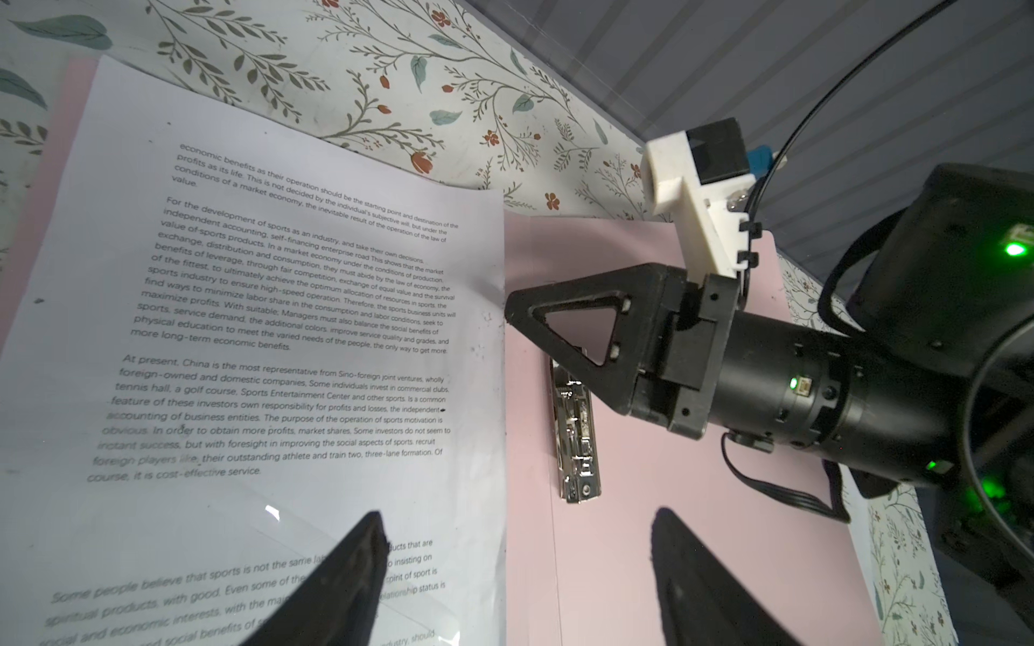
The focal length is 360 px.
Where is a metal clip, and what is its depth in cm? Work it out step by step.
Location: (572, 402)
Endpoints: (555, 431), (594, 428)
Size in pixels = sqrt((594 - 555)**2 + (431 - 428)**2) = 39 px
True size ~ 2.8 cm
Depth = focal length * true size / size in pixels = 360 * 2.8 / 39 = 25.8 cm
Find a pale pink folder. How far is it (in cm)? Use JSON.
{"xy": [579, 570], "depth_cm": 23.0}
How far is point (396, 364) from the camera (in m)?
0.212
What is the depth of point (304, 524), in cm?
17.0
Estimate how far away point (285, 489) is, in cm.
17.0
